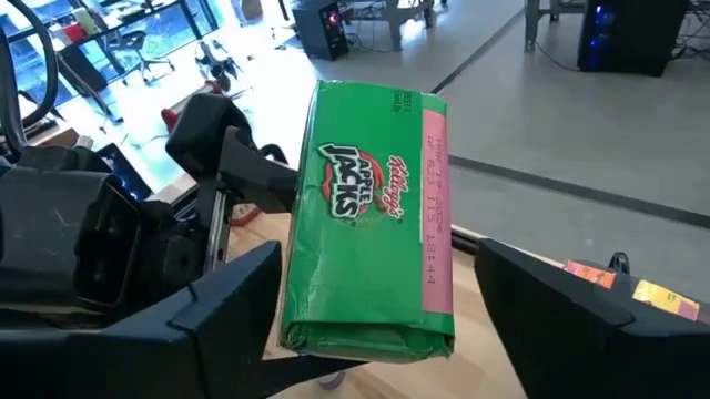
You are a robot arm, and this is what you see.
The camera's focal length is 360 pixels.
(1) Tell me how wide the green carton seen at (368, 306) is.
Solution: I'd put it at 4.5 centimeters.
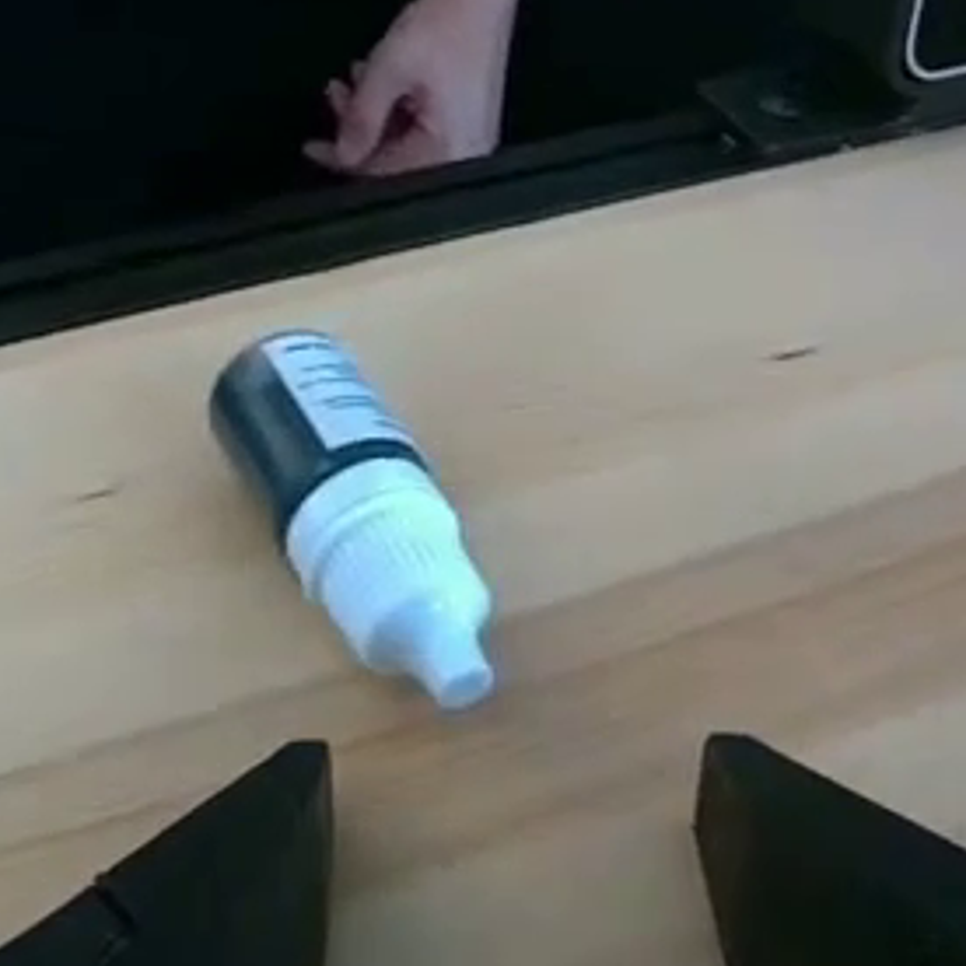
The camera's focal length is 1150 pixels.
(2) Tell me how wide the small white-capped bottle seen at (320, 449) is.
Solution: I'd put it at 1.7 centimeters.
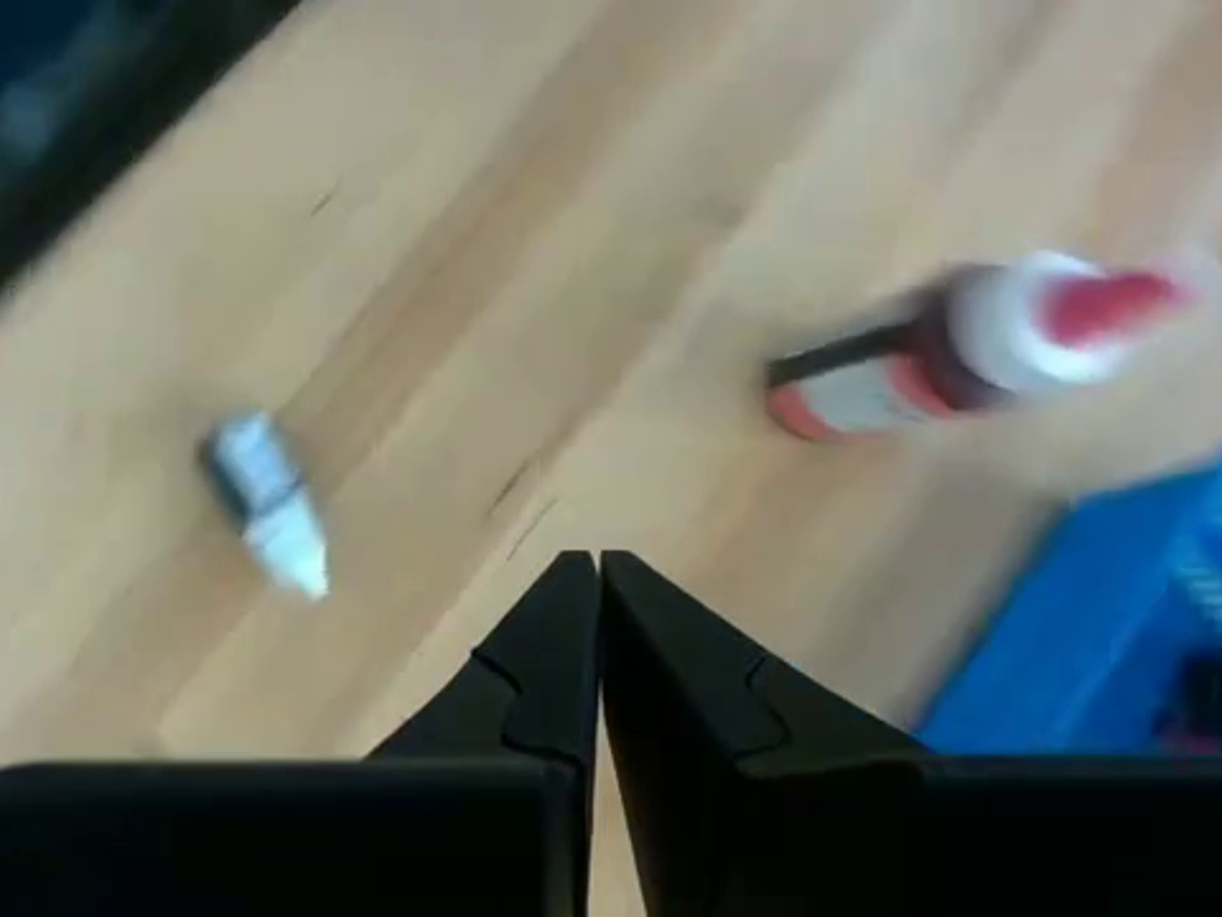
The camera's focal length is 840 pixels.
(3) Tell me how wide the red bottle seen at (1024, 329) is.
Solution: I'd put it at 3.2 centimeters.
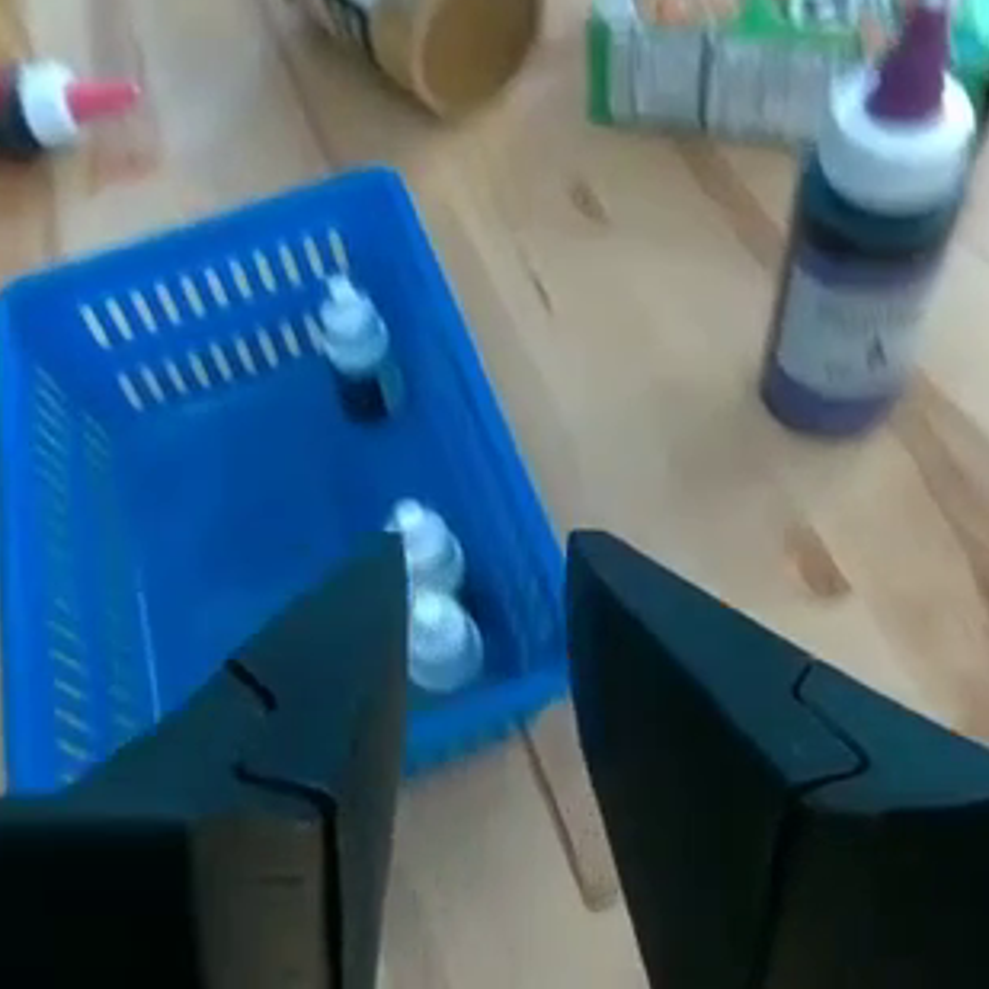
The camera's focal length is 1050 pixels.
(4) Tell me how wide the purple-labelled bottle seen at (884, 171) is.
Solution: I'd put it at 3.1 centimeters.
